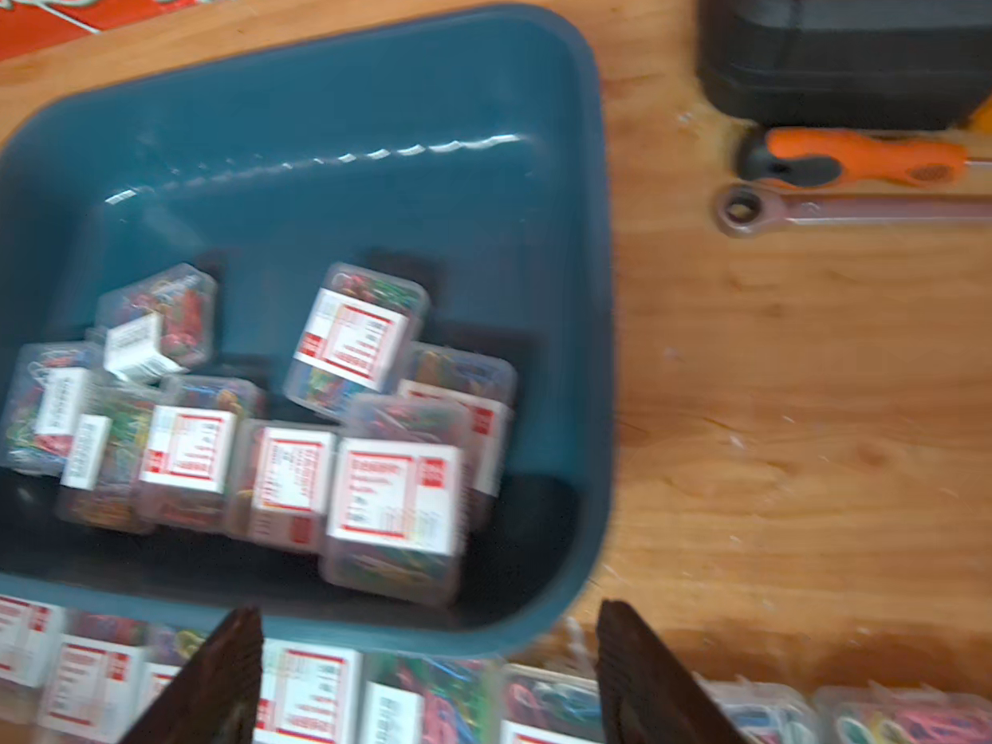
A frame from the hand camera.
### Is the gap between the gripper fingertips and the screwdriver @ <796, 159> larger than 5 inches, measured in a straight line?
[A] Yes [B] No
[A]

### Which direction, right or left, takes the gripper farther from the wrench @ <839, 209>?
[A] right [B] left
[B]

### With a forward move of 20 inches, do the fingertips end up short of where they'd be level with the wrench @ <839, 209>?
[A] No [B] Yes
[A]

